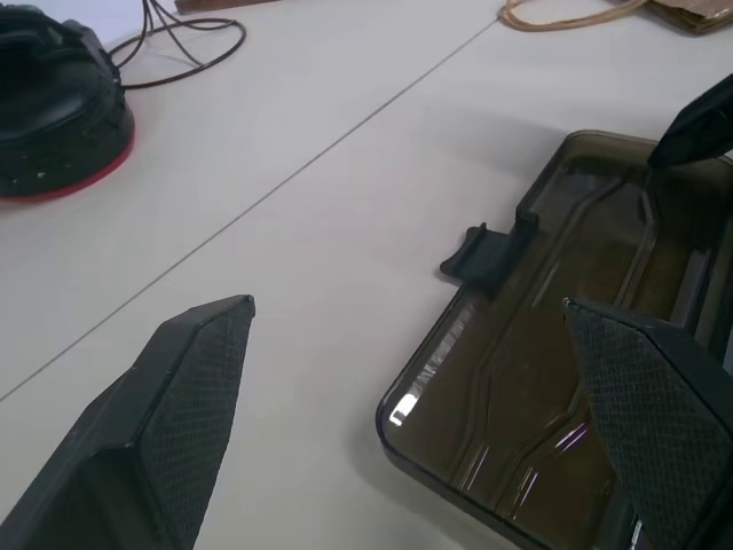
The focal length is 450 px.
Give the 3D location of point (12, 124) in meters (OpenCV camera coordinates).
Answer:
(-0.211, -0.090, 0.264)

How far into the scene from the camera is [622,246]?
0.199 m

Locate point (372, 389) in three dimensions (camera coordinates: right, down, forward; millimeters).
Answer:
(2, 44, 175)

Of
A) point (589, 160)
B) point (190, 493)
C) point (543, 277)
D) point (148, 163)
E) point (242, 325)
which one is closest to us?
point (190, 493)

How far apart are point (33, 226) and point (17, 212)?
0.023 metres

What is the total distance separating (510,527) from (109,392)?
124 mm

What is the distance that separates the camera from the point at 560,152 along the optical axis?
24.3 cm

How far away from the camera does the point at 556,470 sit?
0.145 meters

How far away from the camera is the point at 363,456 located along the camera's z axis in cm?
15.8

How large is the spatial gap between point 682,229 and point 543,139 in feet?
0.313

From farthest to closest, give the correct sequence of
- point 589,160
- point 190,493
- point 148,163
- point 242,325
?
point 148,163
point 589,160
point 242,325
point 190,493

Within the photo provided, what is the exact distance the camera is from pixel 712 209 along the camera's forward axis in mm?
202

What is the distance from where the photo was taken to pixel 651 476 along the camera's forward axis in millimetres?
71

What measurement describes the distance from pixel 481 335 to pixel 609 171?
0.121 meters

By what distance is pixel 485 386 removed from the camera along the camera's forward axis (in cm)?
16.8

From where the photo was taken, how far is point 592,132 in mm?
252

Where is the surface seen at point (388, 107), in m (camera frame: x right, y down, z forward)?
(0.016, -0.121, 0.322)

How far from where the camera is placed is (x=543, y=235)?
8.27 inches

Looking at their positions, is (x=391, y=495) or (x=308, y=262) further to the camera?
(x=308, y=262)

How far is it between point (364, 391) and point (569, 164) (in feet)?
0.537

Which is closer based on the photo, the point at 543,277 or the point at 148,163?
the point at 543,277

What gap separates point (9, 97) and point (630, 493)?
0.356 metres

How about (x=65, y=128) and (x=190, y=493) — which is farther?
(x=65, y=128)
